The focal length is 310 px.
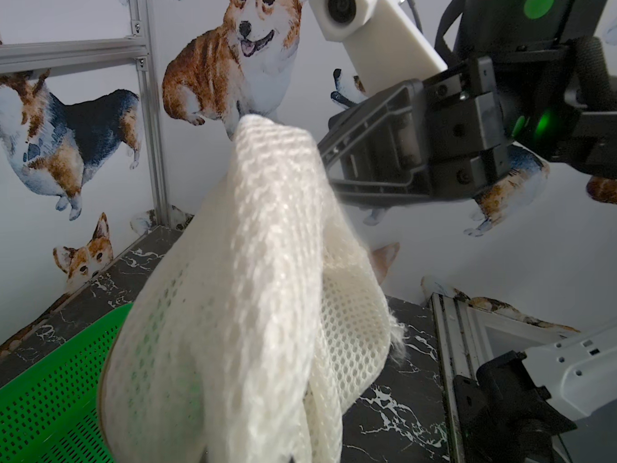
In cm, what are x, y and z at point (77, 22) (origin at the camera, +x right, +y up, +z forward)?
(-40.6, 34.7, 47.2)

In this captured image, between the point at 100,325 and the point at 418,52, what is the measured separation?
49.2 cm

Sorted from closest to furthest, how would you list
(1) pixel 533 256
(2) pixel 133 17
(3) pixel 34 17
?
(3) pixel 34 17 → (2) pixel 133 17 → (1) pixel 533 256

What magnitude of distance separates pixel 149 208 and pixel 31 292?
34.8 cm

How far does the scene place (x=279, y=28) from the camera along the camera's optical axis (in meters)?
0.58

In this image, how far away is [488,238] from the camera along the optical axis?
0.69m

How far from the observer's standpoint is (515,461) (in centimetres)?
47.6

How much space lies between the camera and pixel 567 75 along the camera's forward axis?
8.83 inches

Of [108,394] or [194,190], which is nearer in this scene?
[108,394]

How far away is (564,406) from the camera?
0.42 meters

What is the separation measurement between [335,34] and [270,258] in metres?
0.18

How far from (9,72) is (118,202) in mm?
324

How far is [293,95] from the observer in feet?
2.08

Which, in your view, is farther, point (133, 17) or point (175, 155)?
point (175, 155)

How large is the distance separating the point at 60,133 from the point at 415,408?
754 mm

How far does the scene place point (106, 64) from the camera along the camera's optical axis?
0.55 m

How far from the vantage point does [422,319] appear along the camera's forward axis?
0.70 m

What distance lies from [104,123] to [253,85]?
32.5 centimetres

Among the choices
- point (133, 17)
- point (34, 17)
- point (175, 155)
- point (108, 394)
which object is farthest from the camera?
point (175, 155)

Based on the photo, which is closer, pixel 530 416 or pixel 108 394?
pixel 108 394

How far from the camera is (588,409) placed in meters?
0.41

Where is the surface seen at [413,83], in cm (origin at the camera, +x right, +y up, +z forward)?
(5.9, 8.2, 19.7)

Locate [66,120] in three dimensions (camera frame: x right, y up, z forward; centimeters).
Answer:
(-44.4, 19.2, 48.8)
